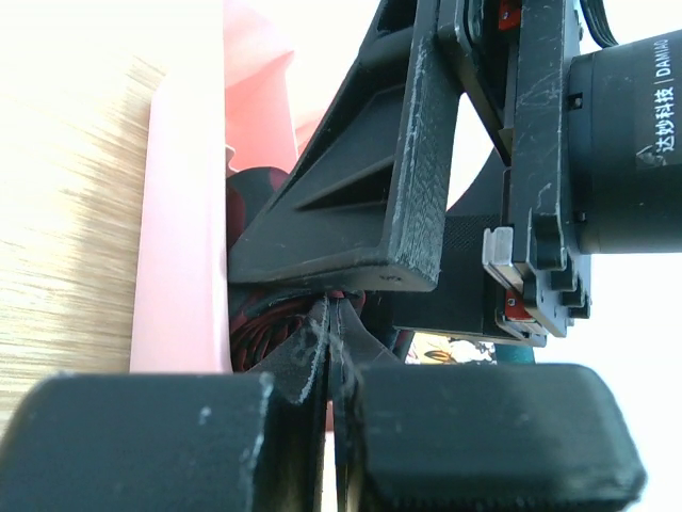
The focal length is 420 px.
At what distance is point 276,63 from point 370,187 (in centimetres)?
20.3

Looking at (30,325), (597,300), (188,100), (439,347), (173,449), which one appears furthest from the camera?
(597,300)

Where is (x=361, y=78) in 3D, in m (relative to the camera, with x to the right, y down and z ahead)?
(0.006, -0.050, 0.117)

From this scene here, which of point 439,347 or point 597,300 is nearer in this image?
point 439,347

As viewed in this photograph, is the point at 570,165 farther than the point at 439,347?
No

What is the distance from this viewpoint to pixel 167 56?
287 mm

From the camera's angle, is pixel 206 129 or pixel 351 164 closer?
pixel 351 164

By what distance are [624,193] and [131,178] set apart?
22.1cm

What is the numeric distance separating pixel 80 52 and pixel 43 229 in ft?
0.384

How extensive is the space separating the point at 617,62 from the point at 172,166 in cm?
17.6

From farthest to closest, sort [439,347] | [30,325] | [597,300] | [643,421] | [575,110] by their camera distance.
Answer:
[597,300]
[643,421]
[439,347]
[30,325]
[575,110]

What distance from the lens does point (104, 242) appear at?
19.7 cm

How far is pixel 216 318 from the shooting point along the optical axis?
0.441 ft

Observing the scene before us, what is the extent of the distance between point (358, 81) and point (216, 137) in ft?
0.243

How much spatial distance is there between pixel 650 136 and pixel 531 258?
0.129 ft

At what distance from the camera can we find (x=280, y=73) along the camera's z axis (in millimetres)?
271

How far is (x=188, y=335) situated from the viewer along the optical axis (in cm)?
14.8

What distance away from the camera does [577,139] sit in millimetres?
100

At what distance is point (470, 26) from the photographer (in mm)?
100

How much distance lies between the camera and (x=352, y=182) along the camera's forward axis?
107 millimetres

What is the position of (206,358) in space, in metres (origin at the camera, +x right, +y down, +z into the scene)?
(-0.044, 0.033, 0.135)

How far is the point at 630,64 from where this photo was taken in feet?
0.322

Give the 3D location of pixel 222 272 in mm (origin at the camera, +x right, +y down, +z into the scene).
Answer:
(-40, 5, 138)
